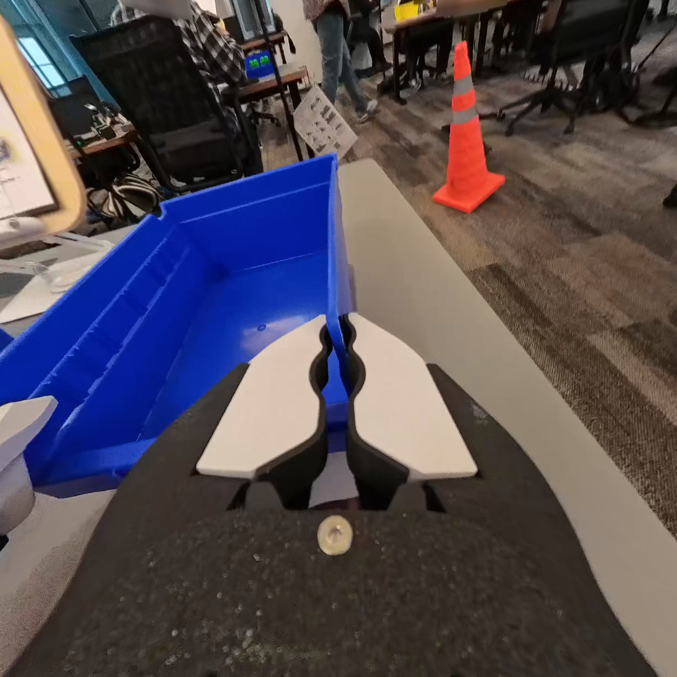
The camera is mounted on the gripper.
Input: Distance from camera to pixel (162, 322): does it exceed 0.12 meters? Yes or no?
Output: Yes.
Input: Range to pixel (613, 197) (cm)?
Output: 146.5 centimeters.
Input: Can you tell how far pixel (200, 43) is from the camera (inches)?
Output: 54.4 inches.
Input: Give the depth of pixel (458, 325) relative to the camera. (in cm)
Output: 27.3 centimeters.
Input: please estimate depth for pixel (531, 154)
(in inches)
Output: 76.7 inches.
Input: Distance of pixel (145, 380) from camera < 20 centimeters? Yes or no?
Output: No.
